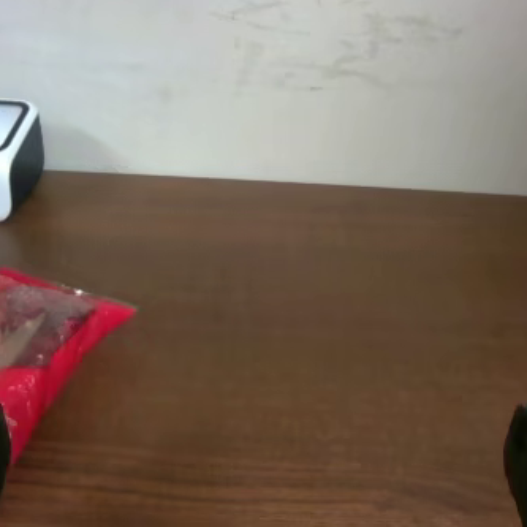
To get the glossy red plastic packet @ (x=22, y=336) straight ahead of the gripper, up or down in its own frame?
down
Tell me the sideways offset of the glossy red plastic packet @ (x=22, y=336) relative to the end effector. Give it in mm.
144 millimetres to the left
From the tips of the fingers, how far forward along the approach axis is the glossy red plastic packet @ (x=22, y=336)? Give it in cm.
around 19.0 centimetres
